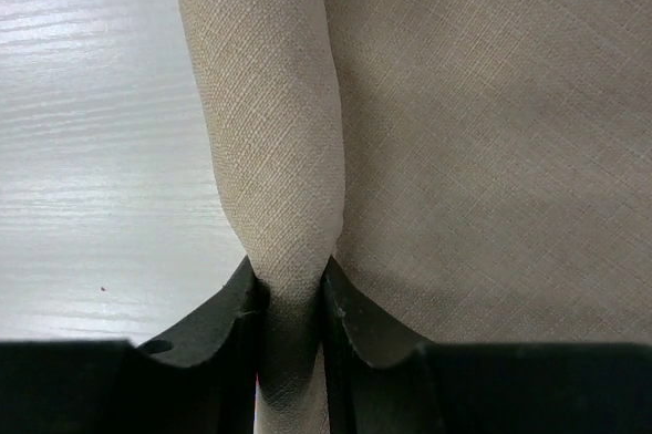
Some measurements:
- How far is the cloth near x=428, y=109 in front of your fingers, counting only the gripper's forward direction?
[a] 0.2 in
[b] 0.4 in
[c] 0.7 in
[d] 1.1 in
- [d] 1.1 in
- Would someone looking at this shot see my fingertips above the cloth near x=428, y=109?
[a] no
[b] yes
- [a] no
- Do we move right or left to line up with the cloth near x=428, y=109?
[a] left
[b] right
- [b] right
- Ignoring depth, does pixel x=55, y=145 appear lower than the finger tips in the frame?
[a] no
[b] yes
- [a] no
